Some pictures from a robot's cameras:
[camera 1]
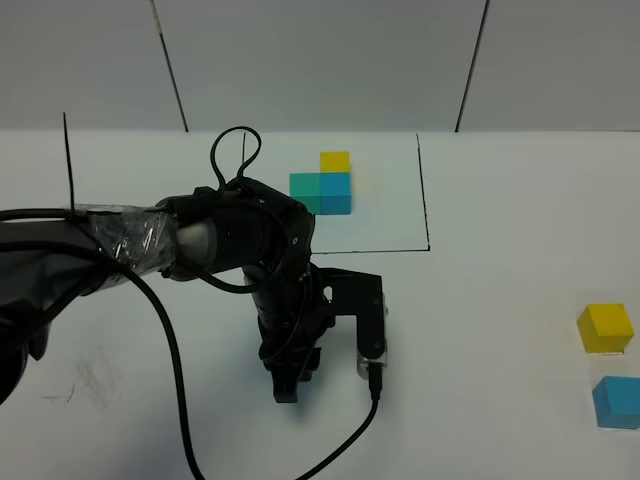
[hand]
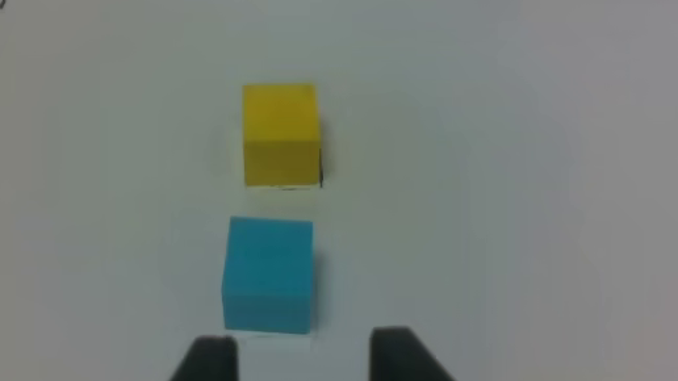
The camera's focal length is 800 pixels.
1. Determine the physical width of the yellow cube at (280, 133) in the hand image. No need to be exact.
4cm
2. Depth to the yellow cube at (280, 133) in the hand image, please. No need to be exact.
42cm
